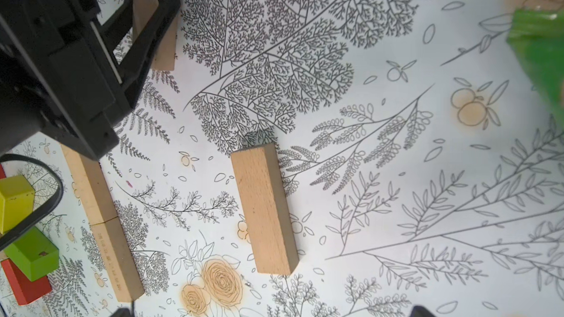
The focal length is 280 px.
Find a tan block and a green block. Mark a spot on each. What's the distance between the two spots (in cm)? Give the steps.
Tan block: at (256, 165), depth ≈ 16.4 cm
Green block: at (33, 253), depth ≈ 32.7 cm
Gap across the image ≈ 28.4 cm
Depth gap = 32.7 − 16.4 = 16.3 cm
Distance = √(gap across the image² + depth gap²) = √(28.4² + 16.3²) = 32.7 cm
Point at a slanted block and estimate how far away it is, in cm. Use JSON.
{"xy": [11, 190], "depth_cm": 32.1}
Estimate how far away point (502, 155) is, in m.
0.121
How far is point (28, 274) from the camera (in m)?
0.327
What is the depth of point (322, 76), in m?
0.149
